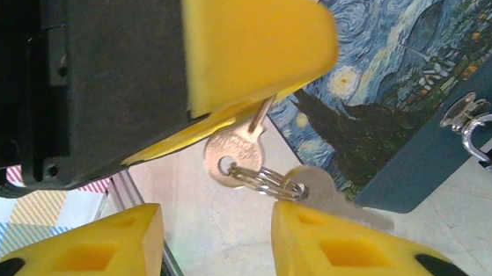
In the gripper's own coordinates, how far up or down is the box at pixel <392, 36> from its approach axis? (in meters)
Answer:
Up: 0.010 meters.
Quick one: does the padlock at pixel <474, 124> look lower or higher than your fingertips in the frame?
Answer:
Higher.
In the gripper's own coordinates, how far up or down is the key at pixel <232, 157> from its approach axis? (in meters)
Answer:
Up: 0.013 meters.
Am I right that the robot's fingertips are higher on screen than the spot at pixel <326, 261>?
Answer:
Yes.
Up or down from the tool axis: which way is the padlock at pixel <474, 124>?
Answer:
Down.
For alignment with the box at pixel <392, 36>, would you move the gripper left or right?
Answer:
Right.
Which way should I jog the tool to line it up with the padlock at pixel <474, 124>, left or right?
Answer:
Right.
